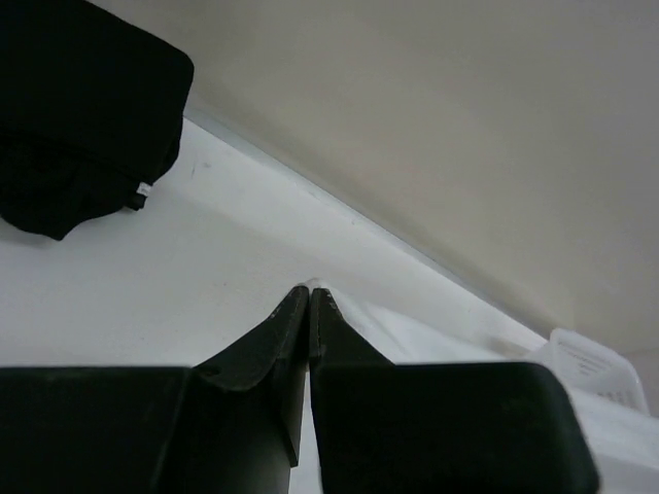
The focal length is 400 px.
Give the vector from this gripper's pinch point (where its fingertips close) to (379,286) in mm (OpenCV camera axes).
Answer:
(86, 31, 417)

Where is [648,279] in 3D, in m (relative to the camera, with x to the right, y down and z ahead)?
(0.488, 0.040, 0.594)

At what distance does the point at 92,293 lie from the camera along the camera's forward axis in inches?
14.28

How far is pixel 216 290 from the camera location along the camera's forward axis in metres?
0.430

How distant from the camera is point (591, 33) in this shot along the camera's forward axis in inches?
13.55

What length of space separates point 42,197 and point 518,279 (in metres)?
0.657

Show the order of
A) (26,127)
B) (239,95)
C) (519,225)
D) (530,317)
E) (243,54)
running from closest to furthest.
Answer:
(26,127) < (243,54) < (239,95) < (519,225) < (530,317)

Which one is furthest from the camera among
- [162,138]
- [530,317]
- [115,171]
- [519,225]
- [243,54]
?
[530,317]

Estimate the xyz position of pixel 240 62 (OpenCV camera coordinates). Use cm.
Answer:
(-9.1, -21.3, 44.6)

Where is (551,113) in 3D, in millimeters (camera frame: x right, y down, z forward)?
(238, -145, 413)

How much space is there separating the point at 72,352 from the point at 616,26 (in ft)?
1.760

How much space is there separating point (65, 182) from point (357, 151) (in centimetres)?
32.7

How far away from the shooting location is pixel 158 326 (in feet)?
1.258

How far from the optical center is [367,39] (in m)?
0.393

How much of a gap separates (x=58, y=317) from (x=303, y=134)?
13.24 inches

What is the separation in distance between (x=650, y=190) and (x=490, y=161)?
0.607ft

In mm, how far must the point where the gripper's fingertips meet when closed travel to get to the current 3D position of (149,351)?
281

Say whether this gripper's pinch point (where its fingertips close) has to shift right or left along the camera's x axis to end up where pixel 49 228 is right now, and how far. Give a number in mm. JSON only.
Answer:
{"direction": "left", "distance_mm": 221}

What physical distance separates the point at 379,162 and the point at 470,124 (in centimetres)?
12.1

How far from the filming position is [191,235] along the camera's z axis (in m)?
0.437

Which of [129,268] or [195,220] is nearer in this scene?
[129,268]

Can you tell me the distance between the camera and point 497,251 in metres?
0.617

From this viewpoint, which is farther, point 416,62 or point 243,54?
point 243,54

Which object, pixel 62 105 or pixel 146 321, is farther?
pixel 146 321

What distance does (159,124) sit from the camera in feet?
1.252

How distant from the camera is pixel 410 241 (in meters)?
0.634

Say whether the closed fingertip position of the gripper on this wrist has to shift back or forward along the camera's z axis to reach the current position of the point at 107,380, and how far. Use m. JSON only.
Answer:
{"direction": "back", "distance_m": 0.116}
